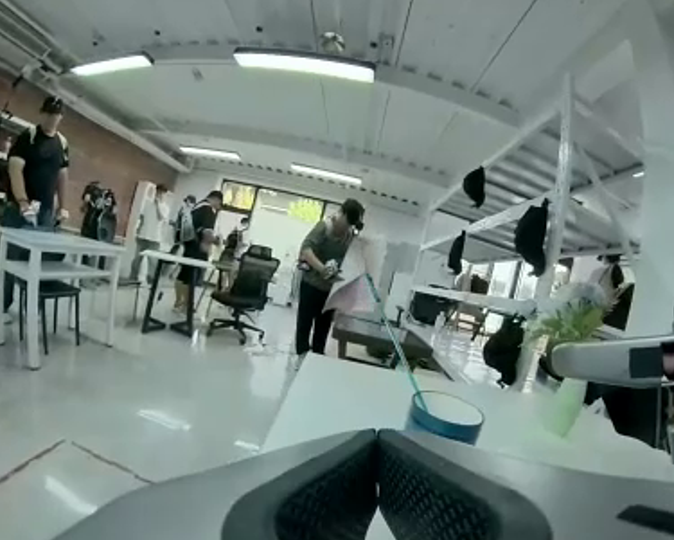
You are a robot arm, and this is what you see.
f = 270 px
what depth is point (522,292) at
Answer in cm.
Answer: 395.7 cm
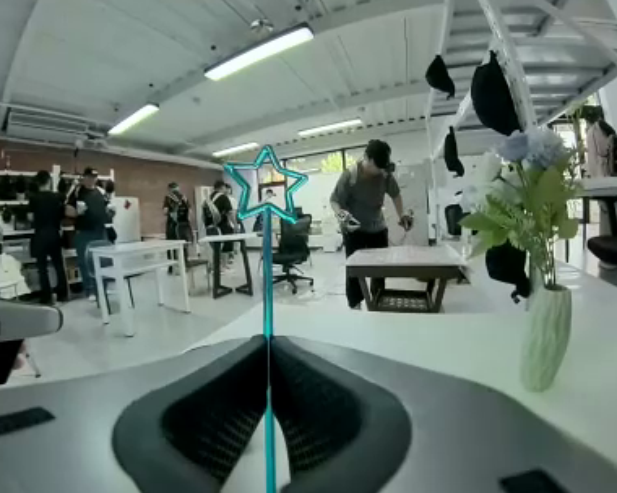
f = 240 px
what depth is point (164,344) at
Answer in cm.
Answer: 188.0 cm
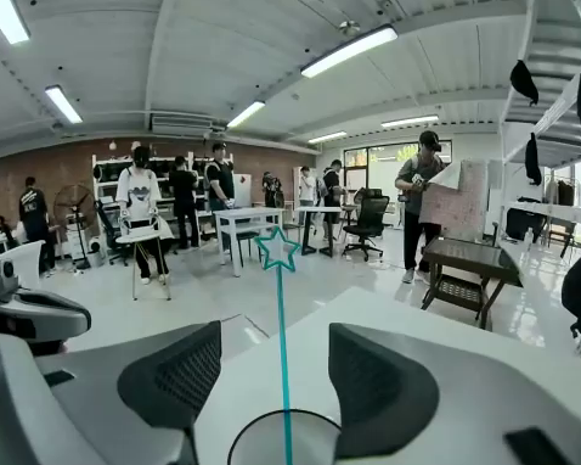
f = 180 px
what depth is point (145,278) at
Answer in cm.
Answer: 196.2 cm
